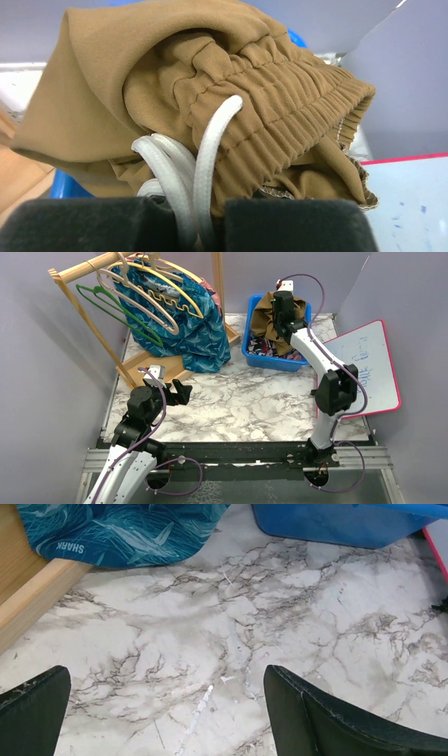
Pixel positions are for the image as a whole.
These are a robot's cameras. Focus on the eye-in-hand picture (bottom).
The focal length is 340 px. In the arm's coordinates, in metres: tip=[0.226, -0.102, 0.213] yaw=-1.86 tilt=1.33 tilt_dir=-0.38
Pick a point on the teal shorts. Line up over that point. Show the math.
Teal shorts: at (109, 524)
Going straight down, the gripper lands at: (109, 738)
Error right in the image ≈ -0.024 m
Error up in the image ≈ 0.197 m
Image right, in the arm's axes = (cos(yaw), sin(yaw)) = (cos(-1.86), sin(-1.86)) = (-0.285, -0.958)
Image up, in the arm's axes = (-sin(yaw), cos(yaw)) = (0.958, -0.285)
Move = error right × image right + error up × image up = -0.024 × (-0.285, -0.958) + 0.197 × (0.958, -0.285) = (0.196, -0.033) m
New position = tip + move = (0.226, -0.102) + (0.196, -0.033) = (0.422, -0.135) m
Length of the move = √(0.196² + (-0.033)²) = 0.199 m
Lined up before moving (within 0.02 m)? 0.199 ≥ 0.02, so no
